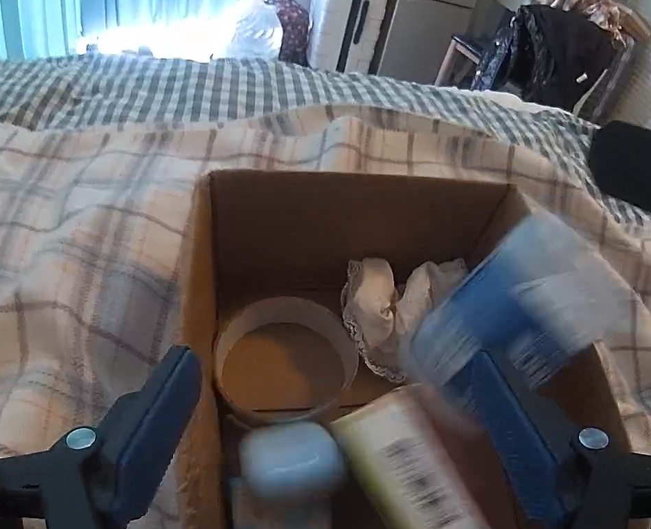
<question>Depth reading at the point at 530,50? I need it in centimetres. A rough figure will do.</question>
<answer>~117 centimetres</answer>
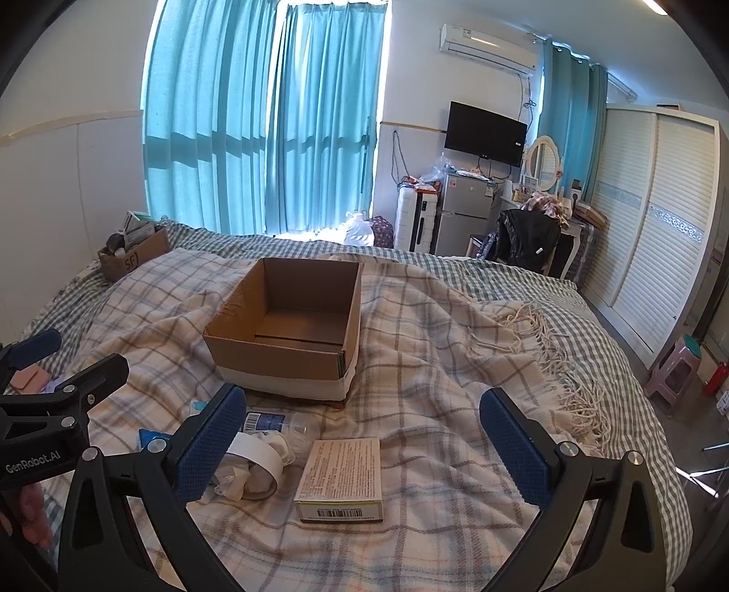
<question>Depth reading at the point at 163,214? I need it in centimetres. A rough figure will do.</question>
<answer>~102 centimetres</answer>
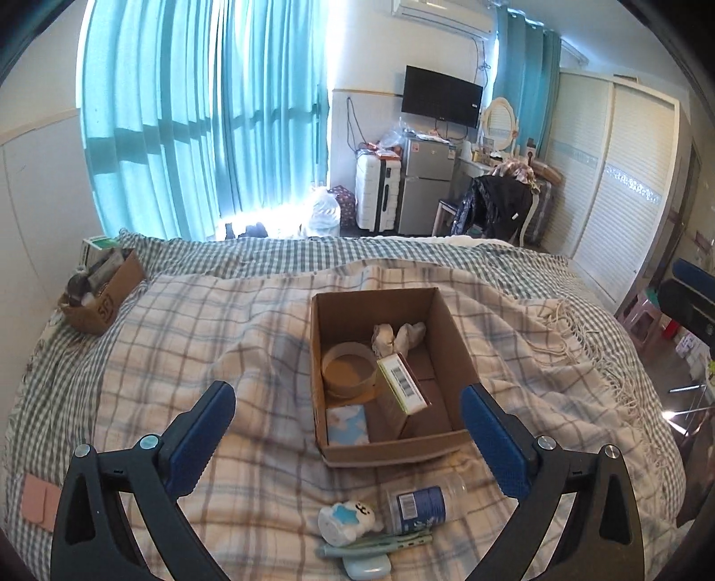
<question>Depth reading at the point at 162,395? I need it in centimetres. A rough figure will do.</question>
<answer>~30 centimetres</answer>
